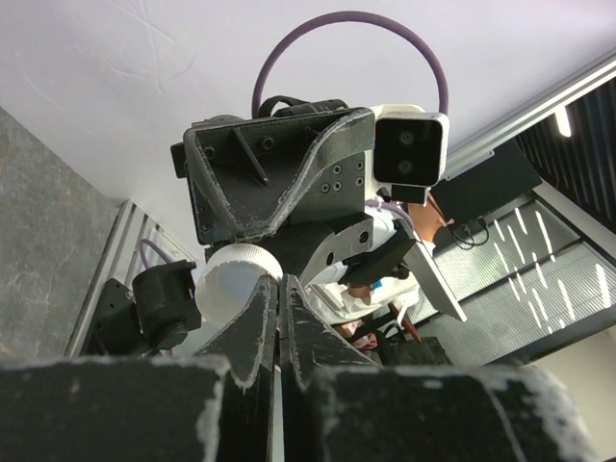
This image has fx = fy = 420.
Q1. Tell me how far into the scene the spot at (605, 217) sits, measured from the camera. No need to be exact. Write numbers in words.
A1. Three thousand seven hundred ninety millimetres

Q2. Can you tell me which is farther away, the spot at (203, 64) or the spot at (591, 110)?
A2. The spot at (591, 110)

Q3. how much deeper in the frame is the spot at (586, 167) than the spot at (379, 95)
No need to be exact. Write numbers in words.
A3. Two thousand nine hundred ninety millimetres

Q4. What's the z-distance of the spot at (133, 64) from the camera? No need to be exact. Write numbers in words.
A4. Six hundred nine millimetres

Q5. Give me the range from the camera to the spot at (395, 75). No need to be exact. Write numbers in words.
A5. Six hundred ninety-three millimetres

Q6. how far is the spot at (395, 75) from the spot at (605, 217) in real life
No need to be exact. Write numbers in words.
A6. Three thousand nine hundred sixty-seven millimetres

